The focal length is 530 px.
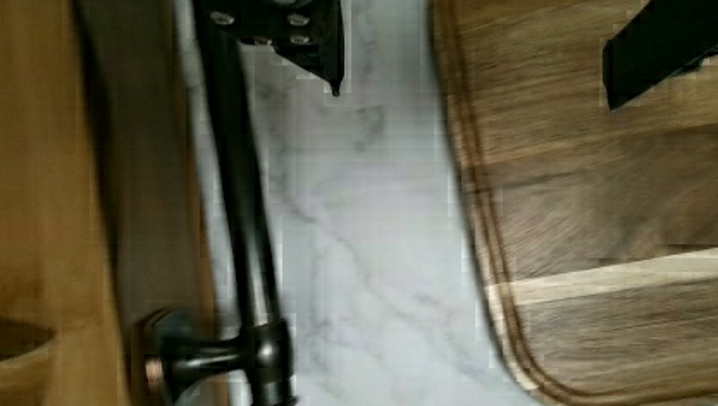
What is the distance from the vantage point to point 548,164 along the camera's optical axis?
1.045ft

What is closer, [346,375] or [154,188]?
[154,188]

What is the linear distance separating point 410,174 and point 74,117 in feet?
0.621

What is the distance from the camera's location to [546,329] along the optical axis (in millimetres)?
315

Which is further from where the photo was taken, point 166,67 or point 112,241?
point 166,67

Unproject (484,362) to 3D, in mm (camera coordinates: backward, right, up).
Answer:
(-330, 78, -99)

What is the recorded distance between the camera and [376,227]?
0.337 m

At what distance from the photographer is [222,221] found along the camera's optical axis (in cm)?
34.1

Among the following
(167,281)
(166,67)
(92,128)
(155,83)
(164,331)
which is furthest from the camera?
(166,67)

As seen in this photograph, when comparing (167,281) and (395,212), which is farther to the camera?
(395,212)

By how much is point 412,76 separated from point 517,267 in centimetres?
13.5

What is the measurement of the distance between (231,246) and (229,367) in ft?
0.188

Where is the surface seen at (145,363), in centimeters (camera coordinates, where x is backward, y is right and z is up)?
(-23.6, -9.3, -7.1)

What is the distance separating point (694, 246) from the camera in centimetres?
31.2

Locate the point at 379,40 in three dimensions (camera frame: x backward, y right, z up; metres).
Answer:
(-0.340, 0.013, 0.104)

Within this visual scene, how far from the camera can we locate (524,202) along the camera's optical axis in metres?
0.318

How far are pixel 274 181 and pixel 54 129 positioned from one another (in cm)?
14.2

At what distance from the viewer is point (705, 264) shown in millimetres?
311

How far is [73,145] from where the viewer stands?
220 millimetres

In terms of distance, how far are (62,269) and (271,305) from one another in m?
0.090

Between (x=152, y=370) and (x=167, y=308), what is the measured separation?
0.040 m

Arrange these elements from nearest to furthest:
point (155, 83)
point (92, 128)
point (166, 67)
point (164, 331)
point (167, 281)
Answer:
point (92, 128)
point (164, 331)
point (167, 281)
point (155, 83)
point (166, 67)

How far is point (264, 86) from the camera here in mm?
344
